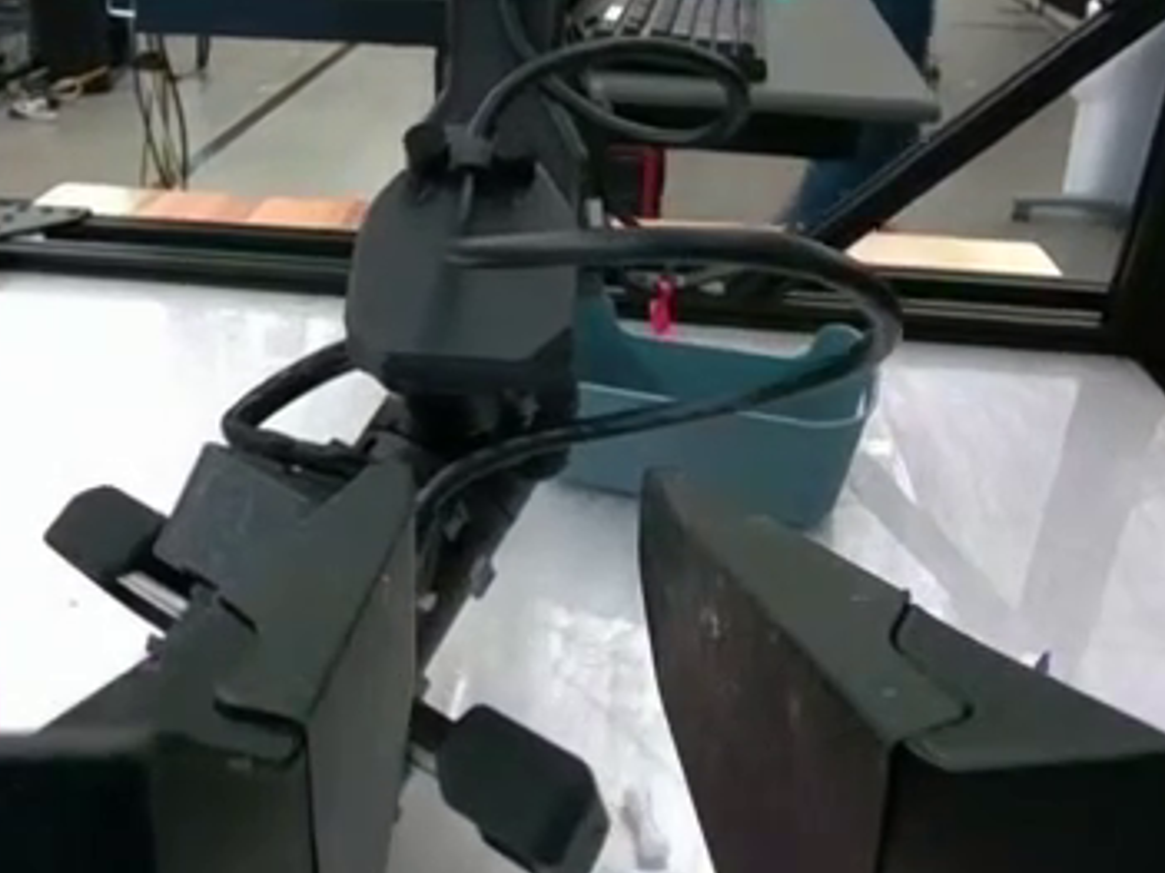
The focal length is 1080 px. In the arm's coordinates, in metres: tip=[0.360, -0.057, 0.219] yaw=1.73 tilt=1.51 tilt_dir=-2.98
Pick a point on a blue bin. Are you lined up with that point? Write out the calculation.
Blue bin: at (768, 453)
Spot straight below the gripper: below the picture
Offset right in the picture ~ 0.134 m
Offset up in the picture ~ 0.299 m
Picture right, in the arm's axes = (cos(yaw), sin(yaw)) = (cos(1.73), sin(1.73)) = (-0.159, 0.987)
Picture up, in the arm's axes = (-sin(yaw), cos(yaw)) = (-0.987, -0.159)
Move = offset right * picture right + offset up * picture up = 0.134 * (-0.159, 0.987) + 0.299 * (-0.987, -0.159) = (-0.316, 0.085) m
Goal = tip + move = (0.360, -0.057) + (-0.316, 0.085) = (0.044, 0.028) m
Distance to move = sqrt((-0.316)**2 + 0.085**2) = 0.327 m
Lined up (within 0.02 m)? 0.327 >= 0.02, so no
